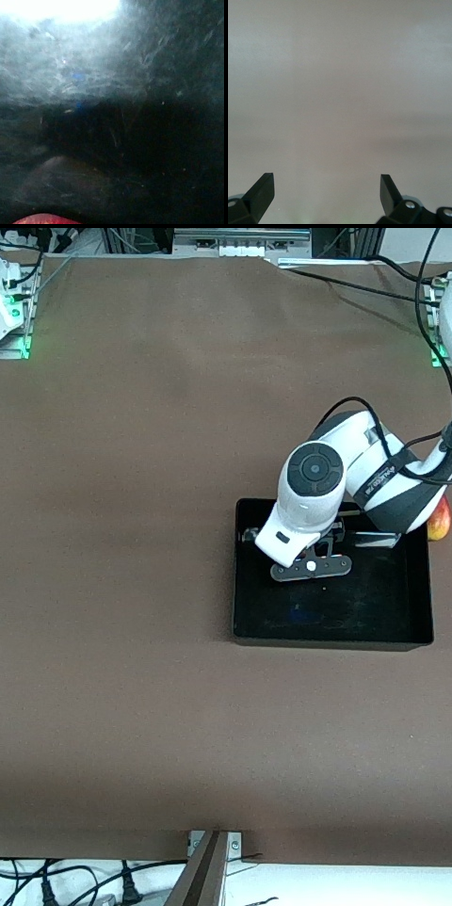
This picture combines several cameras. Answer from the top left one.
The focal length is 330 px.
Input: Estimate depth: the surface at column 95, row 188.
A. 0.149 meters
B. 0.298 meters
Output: A
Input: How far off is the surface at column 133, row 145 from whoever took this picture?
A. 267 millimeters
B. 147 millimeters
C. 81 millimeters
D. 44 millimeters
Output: B
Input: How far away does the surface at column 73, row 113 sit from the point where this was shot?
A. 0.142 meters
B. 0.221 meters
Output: A
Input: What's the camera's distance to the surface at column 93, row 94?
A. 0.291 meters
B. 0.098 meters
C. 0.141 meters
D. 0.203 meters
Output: C
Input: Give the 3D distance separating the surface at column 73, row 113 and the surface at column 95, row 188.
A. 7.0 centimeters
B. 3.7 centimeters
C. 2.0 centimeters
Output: B
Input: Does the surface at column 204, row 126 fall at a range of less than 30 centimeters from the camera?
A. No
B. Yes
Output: B
